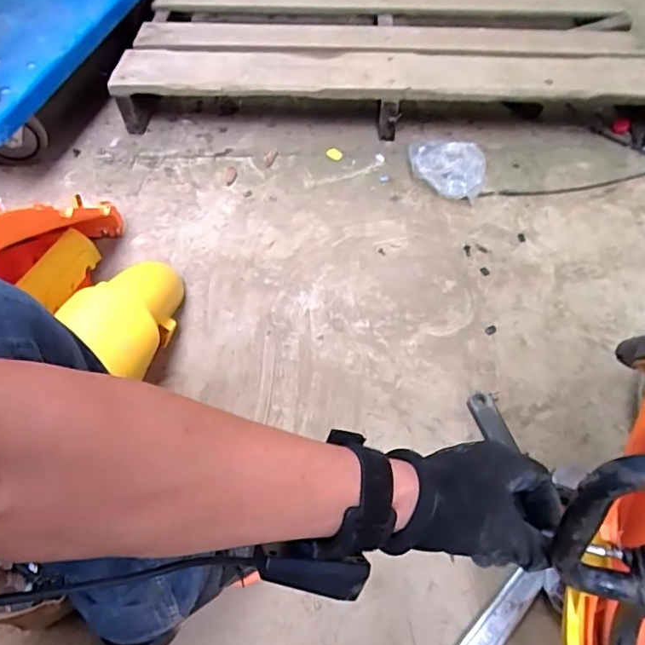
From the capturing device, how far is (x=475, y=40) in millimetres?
1095

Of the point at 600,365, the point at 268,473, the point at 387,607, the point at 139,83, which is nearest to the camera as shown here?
the point at 268,473

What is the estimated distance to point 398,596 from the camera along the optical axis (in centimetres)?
58.8

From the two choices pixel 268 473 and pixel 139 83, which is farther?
pixel 139 83

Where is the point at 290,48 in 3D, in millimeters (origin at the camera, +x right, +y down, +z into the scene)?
(-67, -582, 1089)

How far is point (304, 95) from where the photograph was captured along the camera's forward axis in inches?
39.57

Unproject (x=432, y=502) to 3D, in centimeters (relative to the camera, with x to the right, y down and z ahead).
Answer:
(6.4, 10.5, 29.5)

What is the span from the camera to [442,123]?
3.650ft

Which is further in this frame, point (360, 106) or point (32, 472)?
point (360, 106)

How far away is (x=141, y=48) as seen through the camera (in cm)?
108.3

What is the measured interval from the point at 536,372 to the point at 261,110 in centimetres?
79.3

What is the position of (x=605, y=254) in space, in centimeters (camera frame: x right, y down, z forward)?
(50.1, -12.0, 90.0)

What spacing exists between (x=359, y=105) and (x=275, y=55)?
200 mm

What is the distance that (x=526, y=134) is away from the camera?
110.0 cm

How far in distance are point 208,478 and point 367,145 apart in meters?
0.96

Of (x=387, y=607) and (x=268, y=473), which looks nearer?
(x=268, y=473)

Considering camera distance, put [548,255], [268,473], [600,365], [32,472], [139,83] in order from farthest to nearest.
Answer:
1. [139,83]
2. [548,255]
3. [600,365]
4. [268,473]
5. [32,472]

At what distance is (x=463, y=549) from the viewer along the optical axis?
1.010 feet

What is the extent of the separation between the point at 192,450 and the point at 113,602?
12.17 inches

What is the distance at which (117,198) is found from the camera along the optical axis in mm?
980

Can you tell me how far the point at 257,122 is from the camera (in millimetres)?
1110

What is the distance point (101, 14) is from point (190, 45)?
18.7 centimetres

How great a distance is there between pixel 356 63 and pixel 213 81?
286 mm
